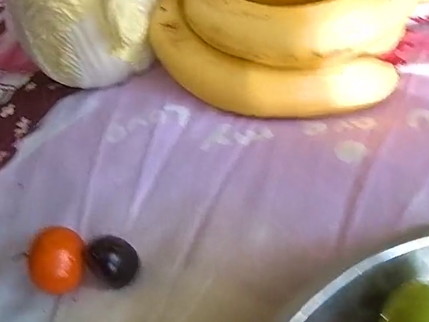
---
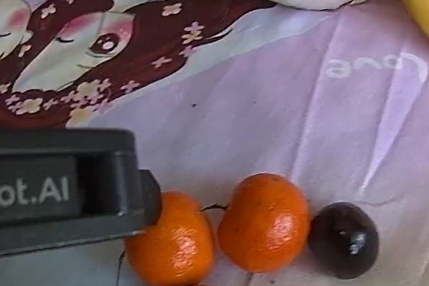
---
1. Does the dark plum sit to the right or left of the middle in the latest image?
right
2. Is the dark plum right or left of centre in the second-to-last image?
left
